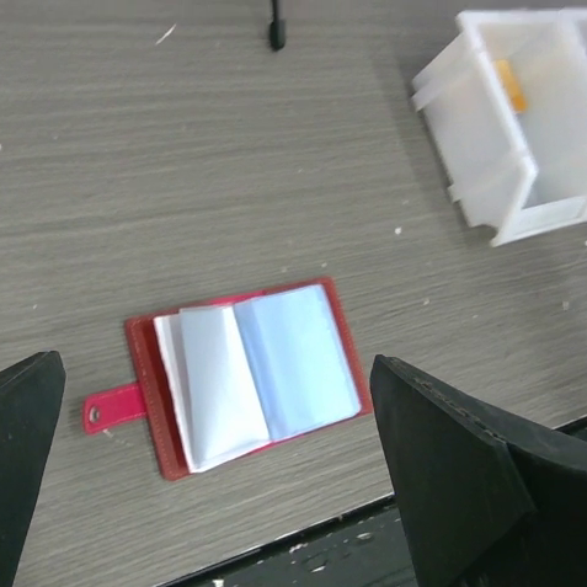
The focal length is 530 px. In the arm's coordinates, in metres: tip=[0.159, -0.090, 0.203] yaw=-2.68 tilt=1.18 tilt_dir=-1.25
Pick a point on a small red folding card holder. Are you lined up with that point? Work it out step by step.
Small red folding card holder: pixel (135, 400)
Where the gripper would land if lowered straight down: (113, 410)
Offset right in the image ≈ 0.014 m
Offset up in the image ≈ 0.006 m
Image right, in the arm's axes = (cos(yaw), sin(yaw)) = (cos(-2.68), sin(-2.68)) = (-0.895, -0.445)
Image up, in the arm's axes = (-sin(yaw), cos(yaw)) = (0.445, -0.895)
Move = offset right × image right + offset up × image up = 0.014 × (-0.895, -0.445) + 0.006 × (0.445, -0.895) = (-0.010, -0.012) m
Target = tip + move = (0.159, -0.090) + (-0.010, -0.012) = (0.149, -0.102) m
Length of the move = √((-0.010)² + (-0.012)²) = 0.016 m
Lined up (within 0.02 m)? 0.016 < 0.02, so yes
